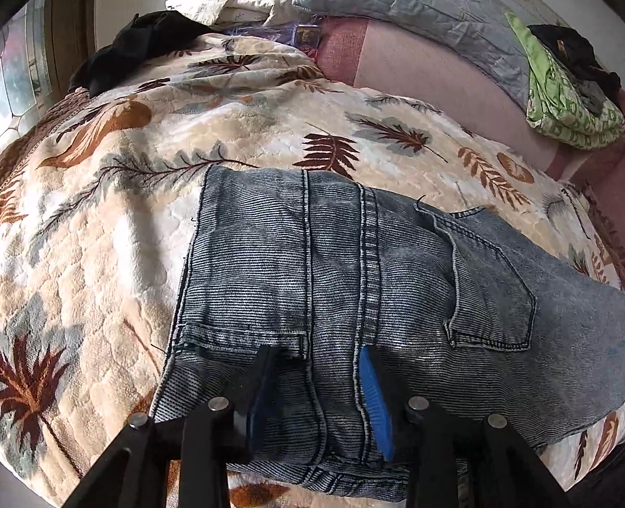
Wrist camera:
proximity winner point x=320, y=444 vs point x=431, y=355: point x=320, y=444
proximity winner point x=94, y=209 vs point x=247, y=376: point x=247, y=376
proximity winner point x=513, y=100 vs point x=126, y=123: point x=126, y=123
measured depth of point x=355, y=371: 0.110 metres
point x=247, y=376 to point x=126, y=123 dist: 0.290 metres
